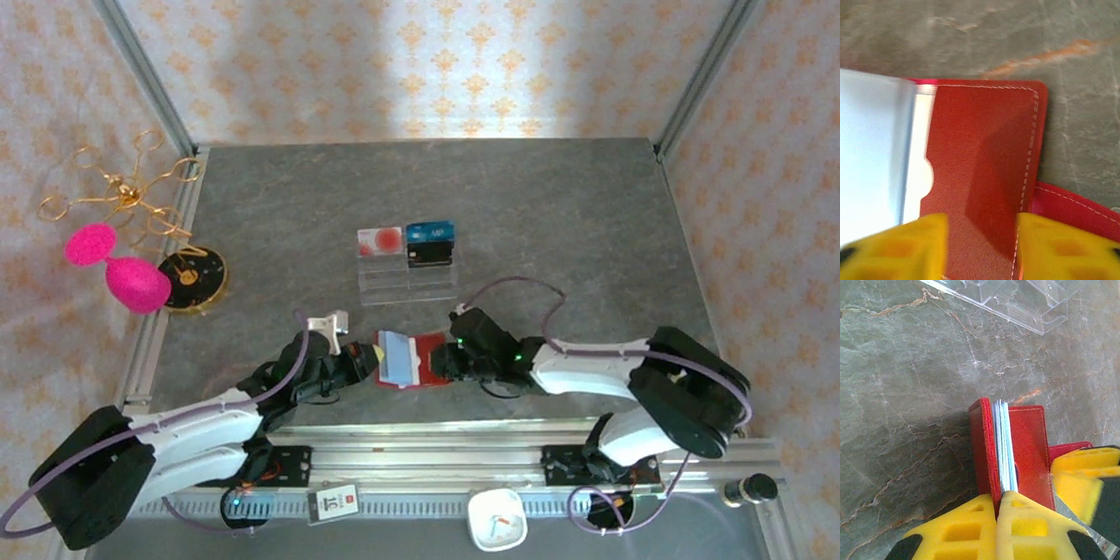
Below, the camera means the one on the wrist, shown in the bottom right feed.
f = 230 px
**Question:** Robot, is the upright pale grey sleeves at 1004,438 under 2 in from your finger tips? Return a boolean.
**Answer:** true

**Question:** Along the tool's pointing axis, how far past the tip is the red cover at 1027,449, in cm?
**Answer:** 9.3 cm

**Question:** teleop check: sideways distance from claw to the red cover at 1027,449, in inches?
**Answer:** right 0.9 in

